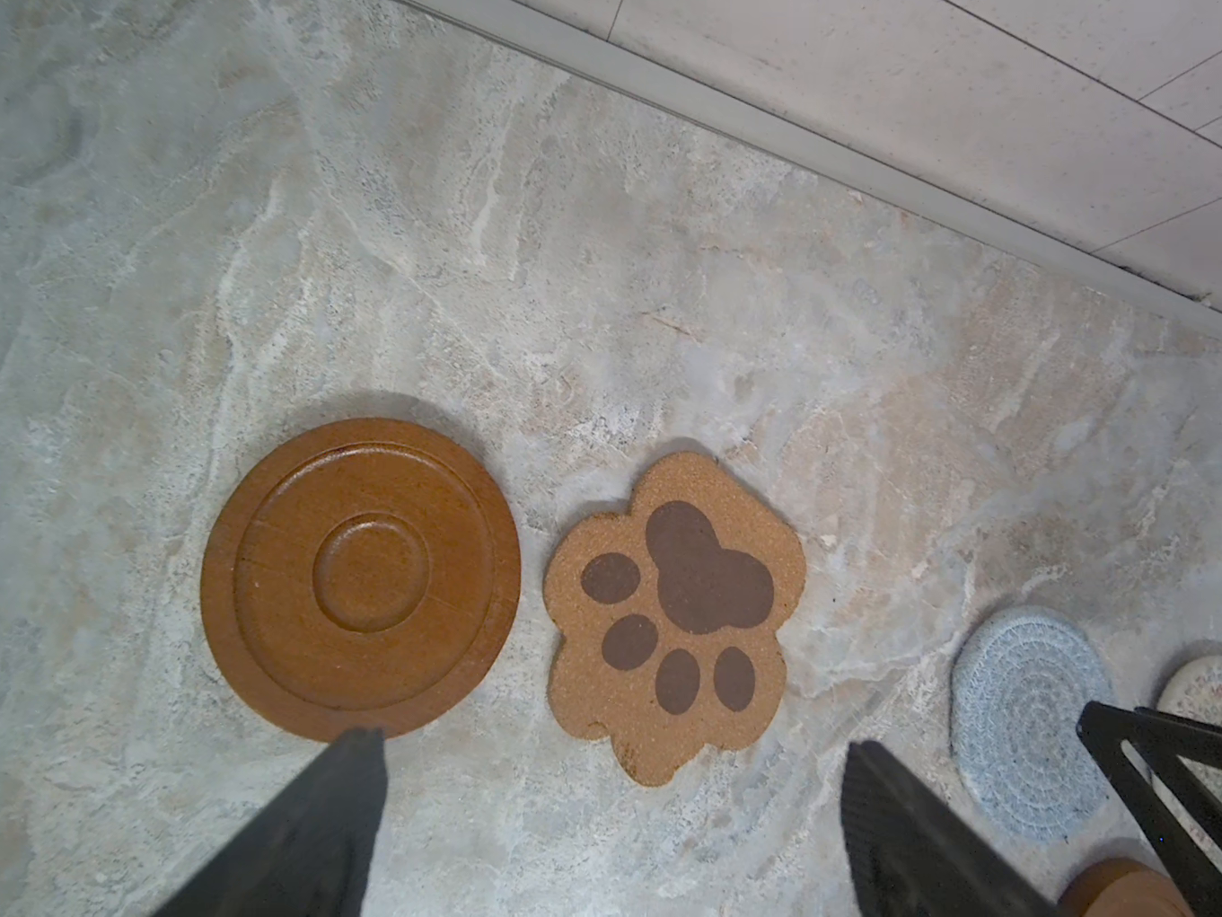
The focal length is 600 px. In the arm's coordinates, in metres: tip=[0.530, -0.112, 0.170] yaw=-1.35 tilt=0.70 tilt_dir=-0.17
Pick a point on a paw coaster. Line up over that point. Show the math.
Paw coaster: pixel (674, 615)
Going straight down, the gripper lands at: (505, 606)
Gap right in the picture: about 0.072 m
Gap up in the picture: about -0.007 m
Picture right, in the arm's axes = (cos(yaw), sin(yaw)) = (cos(-1.35), sin(-1.35)) = (0.219, -0.976)
Picture up, in the arm's axes = (-sin(yaw), cos(yaw)) = (0.976, 0.219)
Move = gap right * picture right + gap up * picture up = 0.072 * (0.219, -0.976) + (-0.007) * (0.976, 0.219) = (0.009, -0.072) m
Goal = tip + move = (0.530, -0.112) + (0.009, -0.072) = (0.539, -0.184) m
Length of the move = sqrt(0.009^2 + (-0.072)^2) = 0.073 m
Lined up before moving (within 0.02 m)? 0.073 >= 0.02, so no
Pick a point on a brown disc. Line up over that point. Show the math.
Brown disc: pixel (361, 577)
Going straight down, the gripper lands at: (505, 606)
Gap right in the picture: about -0.053 m
Gap up in the picture: about 0.012 m
Picture right, in the arm's axes = (cos(yaw), sin(yaw)) = (cos(-1.35), sin(-1.35)) = (0.219, -0.976)
Picture up, in the arm's axes = (-sin(yaw), cos(yaw)) = (0.976, 0.219)
Move = gap right * picture right + gap up * picture up = -0.053 * (0.219, -0.976) + 0.012 * (0.976, 0.219) = (0.000, 0.054) m
Goal = tip + move = (0.530, -0.112) + (0.000, 0.054) = (0.530, -0.058) m
Length of the move = sqrt(0.000^2 + 0.054^2) = 0.054 m
Lined up before moving (within 0.02 m)? 0.054 >= 0.02, so no
